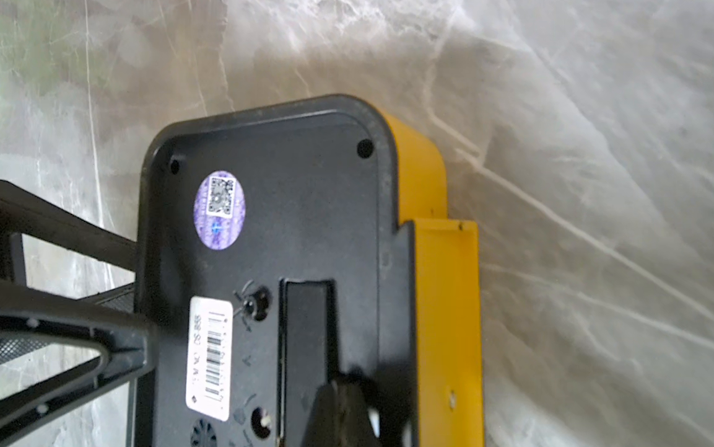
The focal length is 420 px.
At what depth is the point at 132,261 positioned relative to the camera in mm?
163

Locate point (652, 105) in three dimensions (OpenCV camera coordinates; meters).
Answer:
(0.075, -0.028, 0.108)

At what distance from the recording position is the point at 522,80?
0.400 ft

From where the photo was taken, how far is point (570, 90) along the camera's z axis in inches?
4.58

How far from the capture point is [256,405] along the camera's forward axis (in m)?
0.123

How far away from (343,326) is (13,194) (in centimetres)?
14.0

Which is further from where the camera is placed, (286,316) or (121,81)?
(121,81)

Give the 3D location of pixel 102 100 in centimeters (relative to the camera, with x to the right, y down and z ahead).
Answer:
(-15.0, -6.7, 23.0)

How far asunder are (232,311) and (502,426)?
0.083 metres

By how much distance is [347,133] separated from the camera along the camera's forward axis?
0.110m

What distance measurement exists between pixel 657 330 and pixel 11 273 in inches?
8.20

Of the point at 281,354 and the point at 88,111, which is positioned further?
the point at 88,111

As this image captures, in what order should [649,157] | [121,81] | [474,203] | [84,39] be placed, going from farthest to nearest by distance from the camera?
[84,39] > [121,81] > [474,203] > [649,157]

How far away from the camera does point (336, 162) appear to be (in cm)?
11.1

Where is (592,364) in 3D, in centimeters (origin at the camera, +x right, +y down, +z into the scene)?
(6.0, 3.3, 11.6)

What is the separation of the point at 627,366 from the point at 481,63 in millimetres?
85

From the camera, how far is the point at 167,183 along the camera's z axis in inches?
5.62

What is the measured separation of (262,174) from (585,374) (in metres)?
0.100

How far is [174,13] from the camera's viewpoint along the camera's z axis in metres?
0.200

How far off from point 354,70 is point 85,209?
185 millimetres

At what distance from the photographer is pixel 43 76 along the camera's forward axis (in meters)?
0.267

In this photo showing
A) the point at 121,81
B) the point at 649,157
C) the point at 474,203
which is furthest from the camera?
the point at 121,81

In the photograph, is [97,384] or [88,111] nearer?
[97,384]
